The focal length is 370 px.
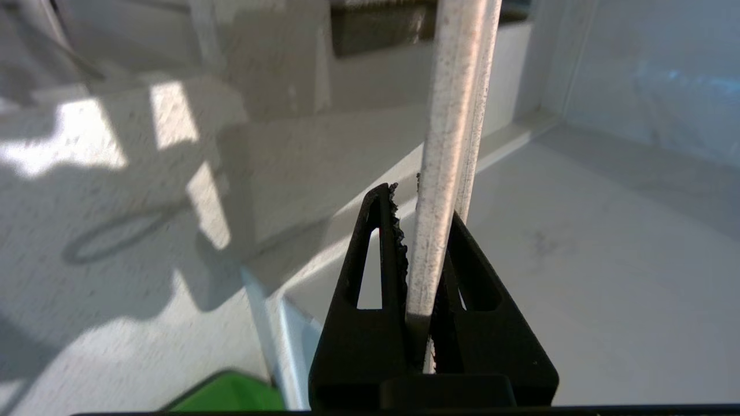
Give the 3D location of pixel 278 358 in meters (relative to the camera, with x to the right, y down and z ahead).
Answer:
(-0.094, 0.152, 0.379)

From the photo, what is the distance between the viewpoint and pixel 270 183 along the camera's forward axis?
330 millimetres

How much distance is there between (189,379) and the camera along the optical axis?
376mm

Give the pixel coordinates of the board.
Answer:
(457,86)

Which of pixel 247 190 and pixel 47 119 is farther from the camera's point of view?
pixel 247 190

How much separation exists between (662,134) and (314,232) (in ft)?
1.906

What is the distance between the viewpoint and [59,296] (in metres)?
0.251

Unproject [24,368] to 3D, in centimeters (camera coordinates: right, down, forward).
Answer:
(-24.2, 11.1, 25.9)

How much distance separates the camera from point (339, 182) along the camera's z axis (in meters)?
0.392

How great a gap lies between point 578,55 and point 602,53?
0.114 ft

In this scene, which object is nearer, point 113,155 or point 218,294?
point 113,155

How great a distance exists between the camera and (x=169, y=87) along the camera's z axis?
0.242 metres

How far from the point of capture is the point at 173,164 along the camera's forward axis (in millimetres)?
264

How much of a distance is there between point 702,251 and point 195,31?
0.523m

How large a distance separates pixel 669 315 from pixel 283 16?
0.408 m

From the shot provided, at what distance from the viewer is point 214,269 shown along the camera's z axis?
0.329 m

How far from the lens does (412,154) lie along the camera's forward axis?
0.469 metres
